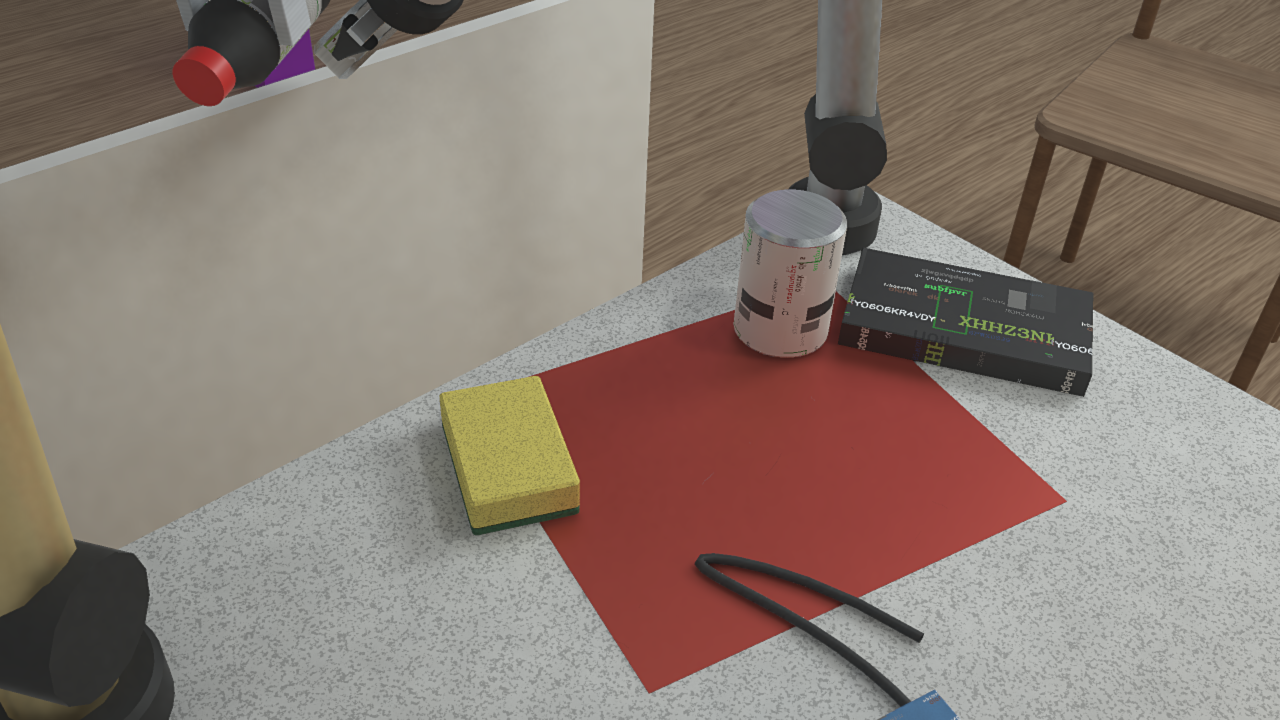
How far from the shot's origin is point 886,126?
266.0 cm

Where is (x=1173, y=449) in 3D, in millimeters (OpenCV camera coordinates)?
(382, 64, 842)

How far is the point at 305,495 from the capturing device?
0.779 m

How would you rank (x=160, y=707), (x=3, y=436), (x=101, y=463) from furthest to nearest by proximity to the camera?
(x=101, y=463)
(x=160, y=707)
(x=3, y=436)

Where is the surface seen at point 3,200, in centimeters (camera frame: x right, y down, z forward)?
(-47.4, -11.9, 87.6)

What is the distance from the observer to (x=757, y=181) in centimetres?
246.1

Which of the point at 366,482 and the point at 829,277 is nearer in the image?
the point at 366,482

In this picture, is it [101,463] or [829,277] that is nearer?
[829,277]

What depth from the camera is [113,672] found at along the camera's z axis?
596mm

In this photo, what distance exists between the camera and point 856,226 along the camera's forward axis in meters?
0.991

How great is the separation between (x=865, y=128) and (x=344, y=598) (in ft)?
1.754

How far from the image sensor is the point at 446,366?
4.272ft

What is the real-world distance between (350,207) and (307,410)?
22.6 centimetres

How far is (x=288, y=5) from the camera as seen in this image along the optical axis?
2.151 ft

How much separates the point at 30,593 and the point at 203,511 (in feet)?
0.714

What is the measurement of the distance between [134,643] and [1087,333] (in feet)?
2.273

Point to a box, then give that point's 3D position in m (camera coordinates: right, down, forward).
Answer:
[971,321], at (0.256, -0.030, 0.909)

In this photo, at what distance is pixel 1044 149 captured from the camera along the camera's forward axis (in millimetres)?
1769

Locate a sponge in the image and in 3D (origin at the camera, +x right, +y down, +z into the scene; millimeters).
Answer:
[508, 455], at (-86, 62, 770)
